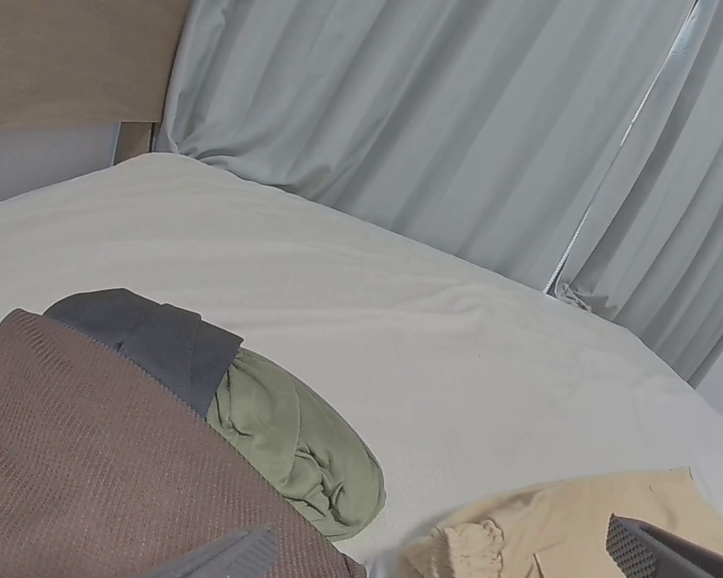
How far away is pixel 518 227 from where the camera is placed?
1.182 m

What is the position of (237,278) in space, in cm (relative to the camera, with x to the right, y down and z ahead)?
(-15.2, -1.6, 43.7)

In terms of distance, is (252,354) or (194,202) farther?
(194,202)

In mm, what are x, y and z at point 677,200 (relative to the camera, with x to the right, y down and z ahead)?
(1245, -421, 1086)

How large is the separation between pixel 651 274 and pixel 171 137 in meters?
1.873

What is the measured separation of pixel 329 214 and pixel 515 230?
2.140 ft

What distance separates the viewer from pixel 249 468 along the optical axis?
0.175 metres

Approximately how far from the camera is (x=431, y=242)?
1201 millimetres

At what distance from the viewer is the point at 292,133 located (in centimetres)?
102.7

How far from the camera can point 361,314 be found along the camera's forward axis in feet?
1.541

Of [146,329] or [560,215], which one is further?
[560,215]

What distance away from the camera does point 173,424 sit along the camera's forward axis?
17.1 cm

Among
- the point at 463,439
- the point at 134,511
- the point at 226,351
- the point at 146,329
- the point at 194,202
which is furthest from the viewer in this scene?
the point at 194,202

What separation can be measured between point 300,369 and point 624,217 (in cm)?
140.5

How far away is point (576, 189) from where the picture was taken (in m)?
1.113

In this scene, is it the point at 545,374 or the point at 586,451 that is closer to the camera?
the point at 586,451

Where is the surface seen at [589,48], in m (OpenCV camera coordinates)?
(0.687, -0.825, 0.908)

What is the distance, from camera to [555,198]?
3.719 feet

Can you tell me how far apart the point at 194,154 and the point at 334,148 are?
1.343ft

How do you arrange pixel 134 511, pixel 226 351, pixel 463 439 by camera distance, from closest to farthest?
pixel 134 511, pixel 226 351, pixel 463 439

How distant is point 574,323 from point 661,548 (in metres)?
1.100

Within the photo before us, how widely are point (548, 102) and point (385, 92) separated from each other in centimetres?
51.8

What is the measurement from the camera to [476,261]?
1.236m
